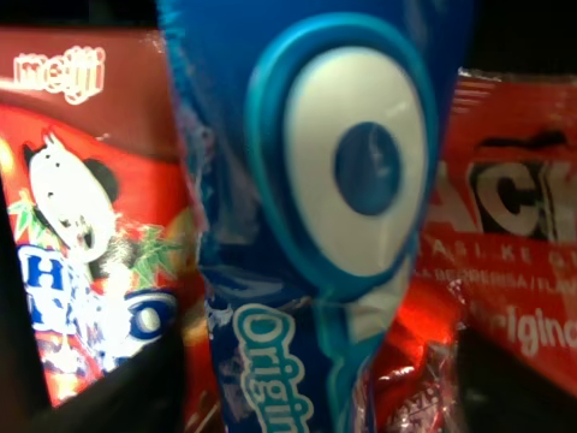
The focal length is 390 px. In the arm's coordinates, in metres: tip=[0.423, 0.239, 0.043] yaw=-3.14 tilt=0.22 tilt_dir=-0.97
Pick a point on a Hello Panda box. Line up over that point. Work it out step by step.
Hello Panda box: at (75, 82)
Spot straight below the gripper: (315, 358)
Gap right in the image: about -0.046 m
Gap up in the image: about 0.063 m
Image right, in the arm's axes = (cos(yaw), sin(yaw)) = (cos(-3.14), sin(-3.14)) = (-1.000, -0.002)
Image up, in the arm's axes = (-sin(yaw), cos(yaw)) = (0.002, -1.000)
Move = gap right * image right + gap up * image up = -0.046 * (-1.000, -0.002) + 0.063 * (0.002, -1.000) = (0.046, -0.063) m
Target = tip + move = (0.423, 0.239) + (0.046, -0.063) = (0.469, 0.176) m
Length of the move = sqrt(0.046^2 + (-0.063)^2) = 0.078 m
Already lined up (within 0.02 m)? 0.078 >= 0.02, so no
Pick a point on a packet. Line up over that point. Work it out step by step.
Packet: at (326, 72)
Spot straight below the gripper: (315, 358)
Gap right in the image: about 0.005 m
Gap up in the image: about 0.063 m
Image right, in the arm's axes = (cos(yaw), sin(yaw)) = (cos(-3.14), sin(-3.14)) = (-1.000, -0.002)
Image up, in the arm's axes = (-sin(yaw), cos(yaw)) = (0.002, -1.000)
Move = gap right * image right + gap up * image up = 0.005 * (-1.000, -0.002) + 0.063 * (0.002, -1.000) = (-0.005, -0.063) m
Target = tip + move = (0.423, 0.239) + (-0.005, -0.063) = (0.418, 0.176) m
Length of the move = sqrt((-0.005)^2 + (-0.063)^2) = 0.063 m
Already lined up (within 0.02 m)? 0.063 >= 0.02, so no
